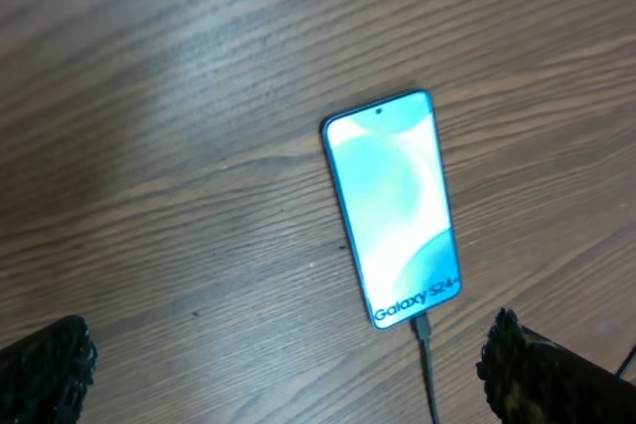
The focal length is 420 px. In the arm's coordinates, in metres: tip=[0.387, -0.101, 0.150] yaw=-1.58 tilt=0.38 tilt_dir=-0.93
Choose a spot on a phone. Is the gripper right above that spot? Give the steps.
Phone: pixel (379, 135)
Spot straight below the gripper: (210, 191)
Offset right in the picture ≈ 0.104 m
Offset up in the picture ≈ 0.032 m
Picture right, in the arm's axes = (cos(yaw), sin(yaw)) = (cos(-1.58), sin(-1.58)) = (-0.009, -1.000)
Picture up, in the arm's axes = (-sin(yaw), cos(yaw)) = (1.000, -0.009)
Move = offset right · picture right + offset up · picture up = 0.104 · (-0.009, -1.000) + 0.032 · (1.000, -0.009) = (0.031, -0.104) m
Target = tip + move = (0.387, -0.101) + (0.031, -0.104) = (0.418, -0.205) m
Length of the move = √(0.031² + (-0.104)²) = 0.109 m
Lined up (within 0.02 m)? 0.109 ≥ 0.02, so no
